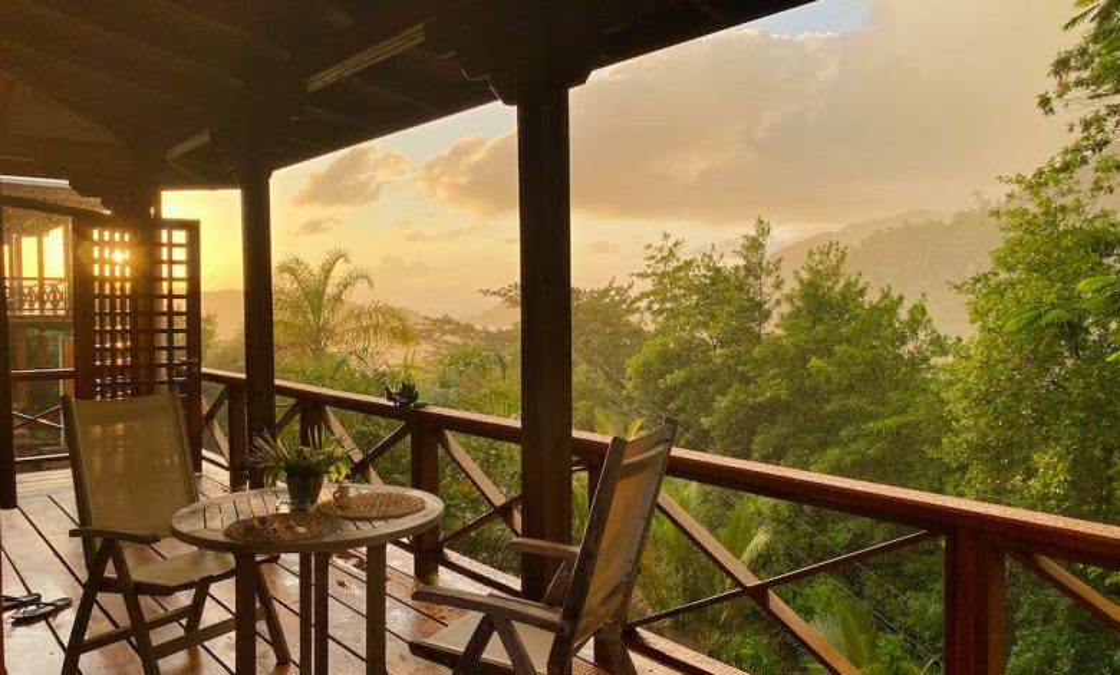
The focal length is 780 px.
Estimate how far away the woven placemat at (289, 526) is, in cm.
218.6
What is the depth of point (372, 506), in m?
2.43
